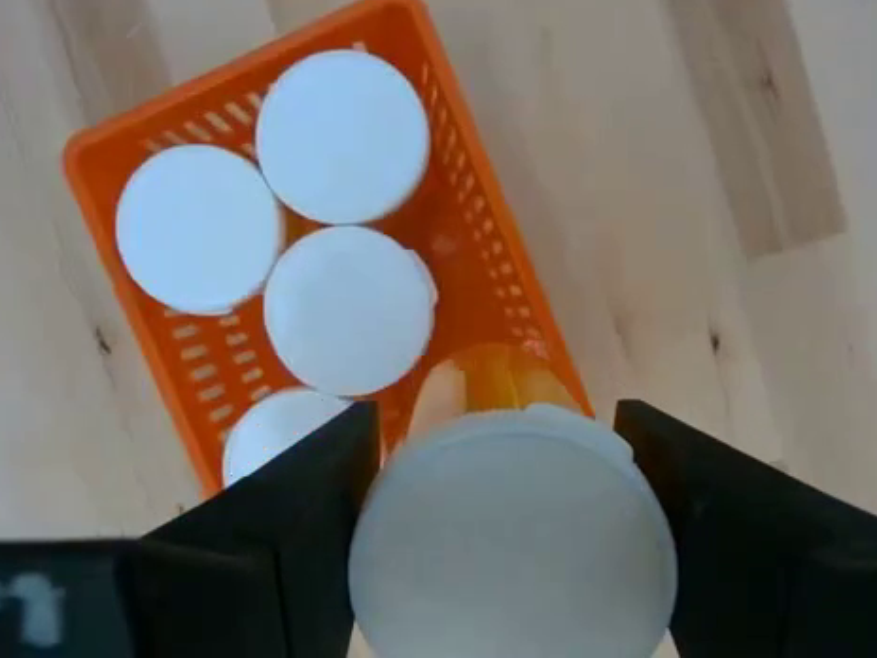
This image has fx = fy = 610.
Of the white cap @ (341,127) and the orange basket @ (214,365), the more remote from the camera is the orange basket.
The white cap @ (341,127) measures 4.5 cm across.
